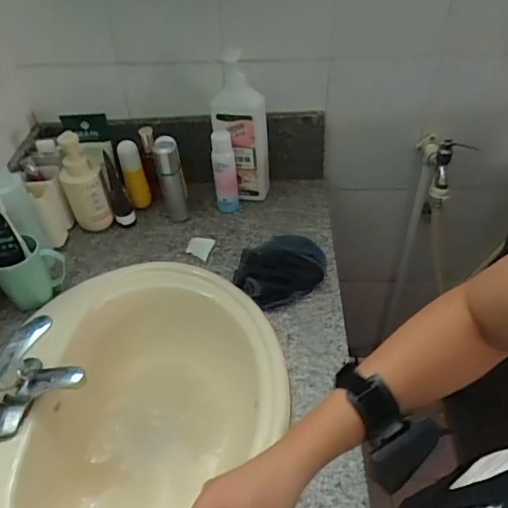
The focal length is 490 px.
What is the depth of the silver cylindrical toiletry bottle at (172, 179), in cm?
96.0
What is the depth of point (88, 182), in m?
0.907
